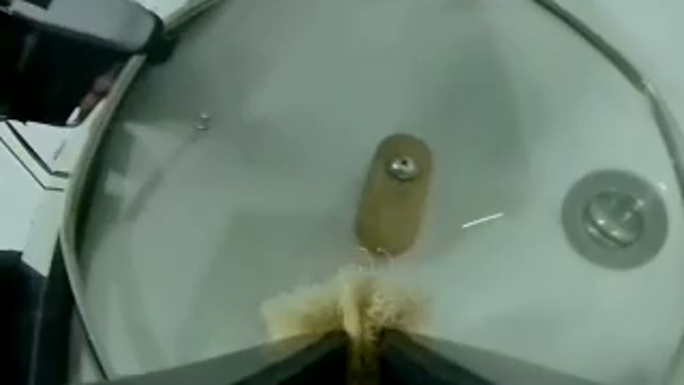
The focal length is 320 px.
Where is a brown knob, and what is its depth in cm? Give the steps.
Position in the image: (398, 191)
Edges: (383, 258), (404, 133)
Span in the image = √((404 - 383)² + (258 - 133)²) = 127 px
Real span ≈ 7.9 cm
Depth = focal length · real span / span in the image = 320 · 7.9 / 127 = 19.9 cm
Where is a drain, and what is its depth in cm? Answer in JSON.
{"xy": [616, 214], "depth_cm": 15.3}
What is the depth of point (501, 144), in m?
0.190
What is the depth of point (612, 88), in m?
0.173
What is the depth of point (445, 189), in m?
0.190
